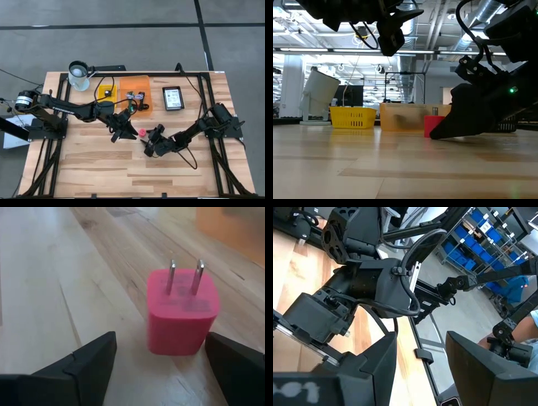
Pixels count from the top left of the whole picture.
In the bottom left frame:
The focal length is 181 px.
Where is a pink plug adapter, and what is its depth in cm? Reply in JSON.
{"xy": [181, 311], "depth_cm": 7.9}
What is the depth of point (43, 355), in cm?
10.8
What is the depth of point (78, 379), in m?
0.06
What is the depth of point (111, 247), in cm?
18.4
